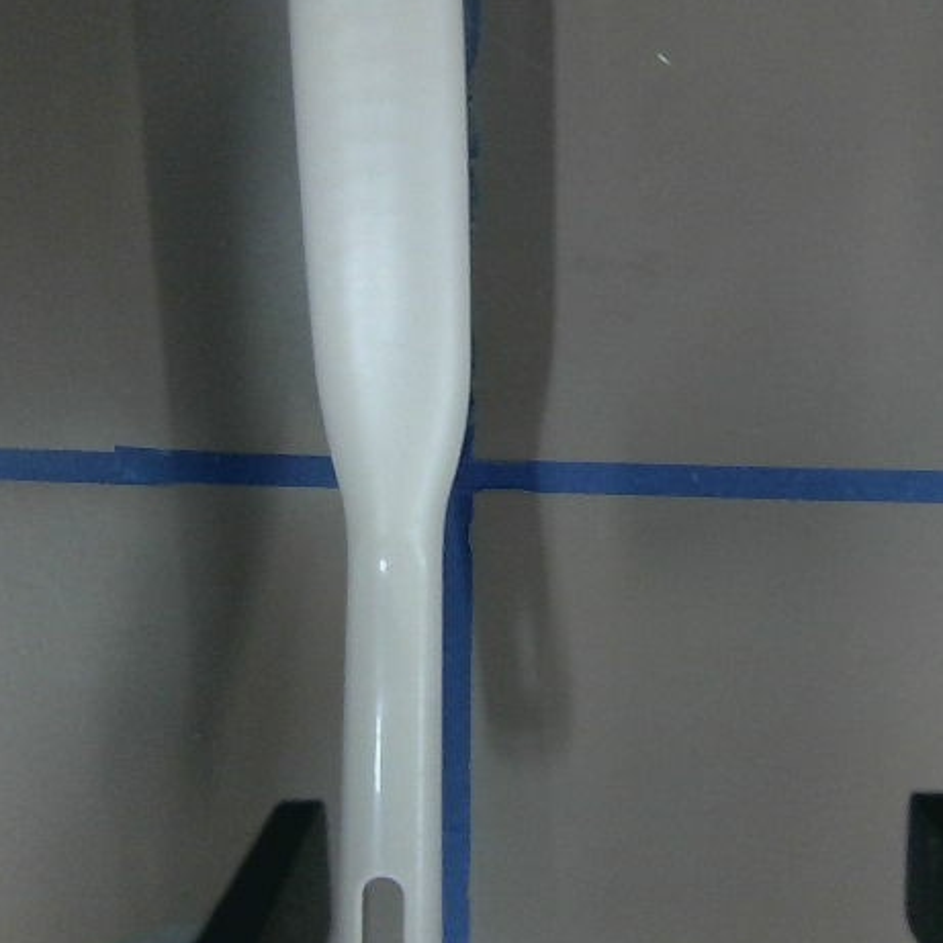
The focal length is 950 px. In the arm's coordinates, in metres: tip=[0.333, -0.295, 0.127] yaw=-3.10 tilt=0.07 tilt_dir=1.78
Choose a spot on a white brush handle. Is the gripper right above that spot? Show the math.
White brush handle: pixel (379, 46)
Where the gripper would land: (580, 588)
Gap right in the picture ≈ -0.044 m
Gap up in the picture ≈ 0.142 m
Picture right, in the arm's axes = (cos(yaw), sin(yaw)) = (cos(-3.10), sin(-3.10)) = (-0.999, -0.042)
Picture up, in the arm's axes = (-sin(yaw), cos(yaw)) = (0.042, -0.999)
Move = gap right * picture right + gap up * picture up = -0.044 * (-0.999, -0.042) + 0.142 * (0.042, -0.999) = (0.050, -0.140) m
New position = tip + move = (0.333, -0.295) + (0.050, -0.140) = (0.383, -0.435) m
Distance to move = sqrt(0.050^2 + (-0.140)^2) = 0.149 m
Lined up (within 0.02 m)? 0.149 >= 0.02, so no
